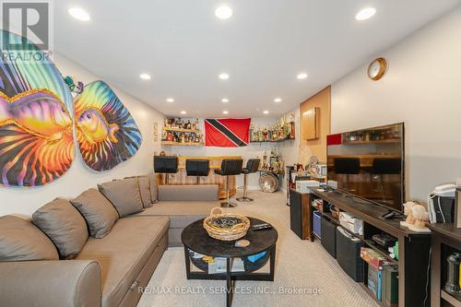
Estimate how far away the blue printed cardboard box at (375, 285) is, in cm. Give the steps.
Edge pixels: (368, 264), (379, 301)
Actual size across the view ≈ 32.4 cm
Size in pixels = √((379 - 368)² + (301 - 264)²) = 39 px
Focal length ≈ 190 px
Distance = focal length × actual size / size in pixels = 190 × 32.4 / 39 = 157.8 cm
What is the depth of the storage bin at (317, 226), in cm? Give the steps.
Edge pixels: (316, 210), (316, 237)
Actual size across the view ≈ 36.6 cm
Size in pixels = 237 - 210 = 27 px
Distance = focal length × actual size / size in pixels = 190 × 36.6 / 27 = 257.6 cm
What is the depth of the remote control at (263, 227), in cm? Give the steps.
Edge pixels: (250, 228), (271, 225)
Actual size across the view ≈ 21.8 cm
Size in pixels = √((271 - 250)² + (228 - 225)²) = 21 px
Distance = focal length × actual size / size in pixels = 190 × 21.8 / 21 = 197.2 cm
